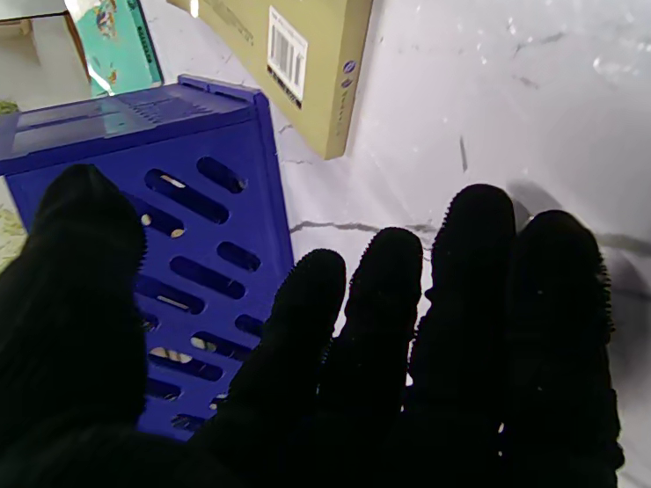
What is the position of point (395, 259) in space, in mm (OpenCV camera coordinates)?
(17, 4, 117)

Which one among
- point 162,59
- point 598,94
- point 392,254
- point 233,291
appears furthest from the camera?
point 162,59

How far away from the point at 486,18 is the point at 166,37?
0.33 m

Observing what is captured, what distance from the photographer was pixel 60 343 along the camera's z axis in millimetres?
62

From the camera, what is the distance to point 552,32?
97 millimetres

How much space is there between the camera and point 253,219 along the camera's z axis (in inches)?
10.04

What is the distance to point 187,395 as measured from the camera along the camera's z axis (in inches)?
10.68

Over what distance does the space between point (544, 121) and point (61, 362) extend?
10.2 cm

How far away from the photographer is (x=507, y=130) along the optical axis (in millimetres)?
115

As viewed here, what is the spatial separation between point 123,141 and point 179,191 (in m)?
0.04

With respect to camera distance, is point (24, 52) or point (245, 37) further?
point (24, 52)

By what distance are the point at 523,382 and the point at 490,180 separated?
0.06 metres

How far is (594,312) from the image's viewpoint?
81 millimetres

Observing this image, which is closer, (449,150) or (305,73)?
(449,150)

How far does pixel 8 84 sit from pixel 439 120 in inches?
40.90

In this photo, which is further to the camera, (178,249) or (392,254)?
(178,249)

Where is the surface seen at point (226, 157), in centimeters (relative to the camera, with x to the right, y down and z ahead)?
(-4.9, -4.2, 23.7)

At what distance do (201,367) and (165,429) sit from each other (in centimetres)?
3.9

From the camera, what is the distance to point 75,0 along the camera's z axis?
0.49m

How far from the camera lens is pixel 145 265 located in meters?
0.24

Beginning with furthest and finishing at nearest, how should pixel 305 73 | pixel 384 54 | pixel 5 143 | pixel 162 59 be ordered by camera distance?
pixel 162 59
pixel 5 143
pixel 305 73
pixel 384 54

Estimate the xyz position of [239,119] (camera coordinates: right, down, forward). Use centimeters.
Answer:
(-4.2, -6.1, 23.3)

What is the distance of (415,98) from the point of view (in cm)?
14.0
